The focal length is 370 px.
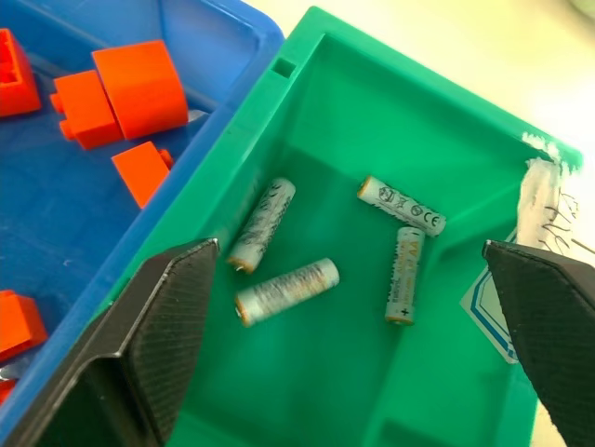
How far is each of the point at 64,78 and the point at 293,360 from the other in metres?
0.17

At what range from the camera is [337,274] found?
19.2 cm

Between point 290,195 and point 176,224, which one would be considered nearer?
point 176,224

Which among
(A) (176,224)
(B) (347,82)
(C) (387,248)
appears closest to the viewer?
(A) (176,224)

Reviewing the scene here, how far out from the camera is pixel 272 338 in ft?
0.59

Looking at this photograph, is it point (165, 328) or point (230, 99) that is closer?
point (165, 328)

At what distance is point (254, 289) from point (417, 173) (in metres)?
0.10

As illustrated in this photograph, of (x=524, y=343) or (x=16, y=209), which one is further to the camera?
(x=16, y=209)

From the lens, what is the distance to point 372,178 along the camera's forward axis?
0.20 metres

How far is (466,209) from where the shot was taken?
0.19 m

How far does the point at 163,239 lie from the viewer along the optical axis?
0.341 feet

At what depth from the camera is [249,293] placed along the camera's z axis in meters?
0.17

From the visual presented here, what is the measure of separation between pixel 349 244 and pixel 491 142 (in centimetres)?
8.6

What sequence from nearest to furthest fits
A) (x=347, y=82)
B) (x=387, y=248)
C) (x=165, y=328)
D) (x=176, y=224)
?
(x=165, y=328)
(x=176, y=224)
(x=347, y=82)
(x=387, y=248)

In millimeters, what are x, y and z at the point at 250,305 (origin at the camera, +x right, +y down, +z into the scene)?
(-19, 38, 169)

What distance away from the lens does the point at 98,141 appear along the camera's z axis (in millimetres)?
181

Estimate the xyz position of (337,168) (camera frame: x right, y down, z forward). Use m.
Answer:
(0.026, -0.031, 0.209)

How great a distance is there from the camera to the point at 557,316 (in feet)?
0.23

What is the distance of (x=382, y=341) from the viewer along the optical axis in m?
0.19

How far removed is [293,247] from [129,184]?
85mm

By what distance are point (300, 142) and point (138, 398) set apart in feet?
0.52

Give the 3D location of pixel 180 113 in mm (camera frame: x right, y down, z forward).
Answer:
(-56, -55, 184)

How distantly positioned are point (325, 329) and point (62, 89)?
17.3 cm
